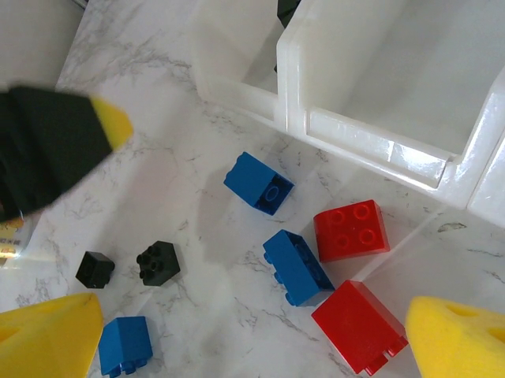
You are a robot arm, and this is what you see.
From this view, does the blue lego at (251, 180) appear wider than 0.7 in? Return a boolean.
true
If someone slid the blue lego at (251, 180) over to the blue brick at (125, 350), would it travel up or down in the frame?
down
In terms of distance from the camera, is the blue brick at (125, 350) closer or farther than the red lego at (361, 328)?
farther
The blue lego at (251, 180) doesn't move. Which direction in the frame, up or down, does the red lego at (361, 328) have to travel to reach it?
up
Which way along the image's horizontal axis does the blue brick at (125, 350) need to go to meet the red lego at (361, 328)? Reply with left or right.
right
